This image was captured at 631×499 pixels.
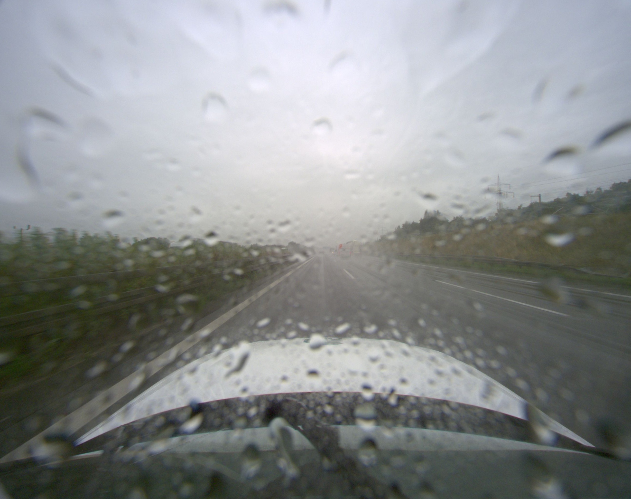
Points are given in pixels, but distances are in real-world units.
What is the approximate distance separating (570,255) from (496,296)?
45.4ft

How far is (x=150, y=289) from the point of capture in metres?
5.40

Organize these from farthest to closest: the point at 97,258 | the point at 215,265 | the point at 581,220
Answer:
the point at 581,220
the point at 215,265
the point at 97,258

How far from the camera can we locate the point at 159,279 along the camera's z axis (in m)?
6.02

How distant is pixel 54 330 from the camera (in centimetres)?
355

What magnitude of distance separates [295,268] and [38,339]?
54.6 feet

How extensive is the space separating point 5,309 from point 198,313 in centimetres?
344

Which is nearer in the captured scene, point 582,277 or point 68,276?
point 68,276

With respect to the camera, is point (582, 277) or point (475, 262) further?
point (475, 262)

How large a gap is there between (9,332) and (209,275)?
507cm

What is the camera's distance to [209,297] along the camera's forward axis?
24.4 feet

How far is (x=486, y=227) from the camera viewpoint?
31.0 meters

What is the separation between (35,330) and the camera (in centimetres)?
326

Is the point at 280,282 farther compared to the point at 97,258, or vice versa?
the point at 280,282

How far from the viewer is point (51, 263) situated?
3767 mm

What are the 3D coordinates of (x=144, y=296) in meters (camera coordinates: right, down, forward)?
(-3.95, 1.08, 5.32)

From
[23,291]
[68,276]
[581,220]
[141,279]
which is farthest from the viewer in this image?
[581,220]

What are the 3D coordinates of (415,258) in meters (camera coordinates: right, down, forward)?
(12.52, 1.39, 31.04)

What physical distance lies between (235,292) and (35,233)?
239 inches

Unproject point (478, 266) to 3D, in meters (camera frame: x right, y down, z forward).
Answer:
(12.28, 1.40, 18.24)

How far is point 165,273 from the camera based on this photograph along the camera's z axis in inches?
243

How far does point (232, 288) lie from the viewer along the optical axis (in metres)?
9.08

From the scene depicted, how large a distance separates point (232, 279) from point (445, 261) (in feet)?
70.3
